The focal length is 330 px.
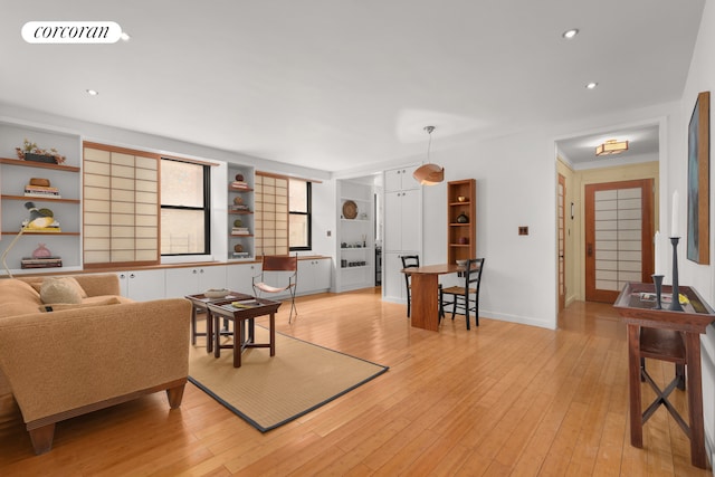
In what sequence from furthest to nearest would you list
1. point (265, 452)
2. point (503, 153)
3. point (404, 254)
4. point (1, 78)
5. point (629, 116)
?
point (404, 254) → point (503, 153) → point (629, 116) → point (1, 78) → point (265, 452)

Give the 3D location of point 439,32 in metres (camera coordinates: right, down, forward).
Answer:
(0.60, -1.50, 2.43)

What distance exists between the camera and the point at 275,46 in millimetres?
2590

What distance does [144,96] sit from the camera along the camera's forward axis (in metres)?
3.50

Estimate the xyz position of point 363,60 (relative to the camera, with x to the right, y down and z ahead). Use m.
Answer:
(0.05, -1.50, 2.81)

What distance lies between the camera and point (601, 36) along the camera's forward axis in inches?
97.3

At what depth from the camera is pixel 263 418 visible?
7.24 ft

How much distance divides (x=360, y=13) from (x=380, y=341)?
10.4ft

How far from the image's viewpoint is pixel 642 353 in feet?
6.38

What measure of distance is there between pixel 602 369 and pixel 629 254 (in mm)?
3769

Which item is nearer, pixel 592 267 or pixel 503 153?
pixel 503 153

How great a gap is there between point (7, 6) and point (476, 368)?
173 inches

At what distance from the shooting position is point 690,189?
8.00 ft

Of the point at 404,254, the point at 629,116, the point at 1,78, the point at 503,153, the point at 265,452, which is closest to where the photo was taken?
the point at 265,452

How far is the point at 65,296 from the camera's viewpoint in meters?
2.79

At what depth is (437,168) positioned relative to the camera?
4.37 metres

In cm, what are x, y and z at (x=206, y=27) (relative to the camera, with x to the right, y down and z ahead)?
(-107, -149, 235)

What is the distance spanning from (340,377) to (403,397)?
61 centimetres

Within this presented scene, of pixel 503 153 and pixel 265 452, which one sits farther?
pixel 503 153

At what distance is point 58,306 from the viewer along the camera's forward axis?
2064 millimetres

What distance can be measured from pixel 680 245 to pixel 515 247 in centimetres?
170

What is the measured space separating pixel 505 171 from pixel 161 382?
473 cm

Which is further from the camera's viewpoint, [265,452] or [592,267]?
[592,267]
